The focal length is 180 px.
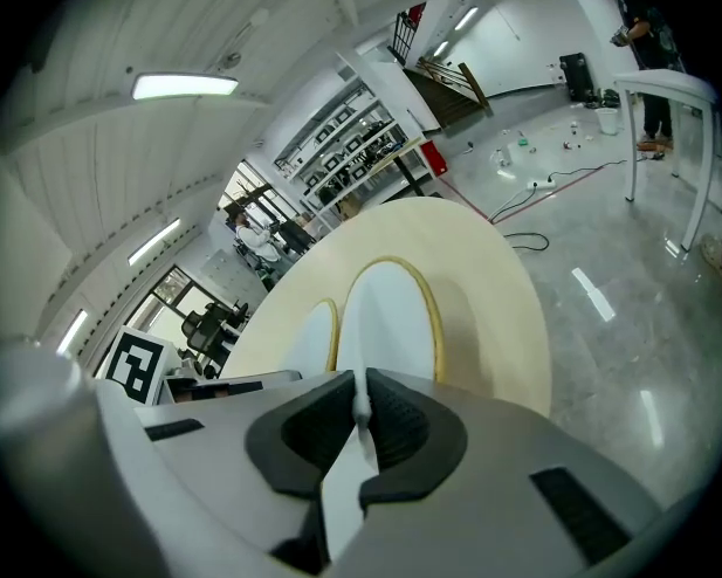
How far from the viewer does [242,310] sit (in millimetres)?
3513

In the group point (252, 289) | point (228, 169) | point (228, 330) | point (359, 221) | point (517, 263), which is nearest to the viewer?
point (517, 263)

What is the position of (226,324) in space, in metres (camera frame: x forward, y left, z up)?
(2.055, 1.827, -0.498)

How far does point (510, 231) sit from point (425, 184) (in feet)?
6.089

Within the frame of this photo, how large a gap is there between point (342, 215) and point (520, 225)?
10.099 feet

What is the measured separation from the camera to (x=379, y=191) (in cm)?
326.3

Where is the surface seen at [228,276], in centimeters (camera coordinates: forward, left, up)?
(404.6, 349.5, 30.5)

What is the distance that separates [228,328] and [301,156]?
124.99 inches

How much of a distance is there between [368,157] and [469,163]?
5.600 ft

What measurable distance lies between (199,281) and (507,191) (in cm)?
630.4

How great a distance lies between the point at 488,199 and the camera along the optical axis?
1390mm

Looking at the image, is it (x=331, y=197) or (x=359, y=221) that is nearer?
(x=359, y=221)

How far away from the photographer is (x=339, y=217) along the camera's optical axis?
11.837 feet

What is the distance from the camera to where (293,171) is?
2.609 m

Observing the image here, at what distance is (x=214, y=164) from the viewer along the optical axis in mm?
2520

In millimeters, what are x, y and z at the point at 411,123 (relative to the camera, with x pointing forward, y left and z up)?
(2152, -818, 2659)

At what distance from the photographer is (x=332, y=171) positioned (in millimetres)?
2565

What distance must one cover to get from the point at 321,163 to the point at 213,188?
2777 millimetres

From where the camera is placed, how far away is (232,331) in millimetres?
2088

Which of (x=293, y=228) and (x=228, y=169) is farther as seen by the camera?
(x=228, y=169)

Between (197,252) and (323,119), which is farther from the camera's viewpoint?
(197,252)

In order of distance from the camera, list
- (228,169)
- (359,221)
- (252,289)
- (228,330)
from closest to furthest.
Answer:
(359,221) → (228,330) → (228,169) → (252,289)

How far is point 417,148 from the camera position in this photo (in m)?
2.157
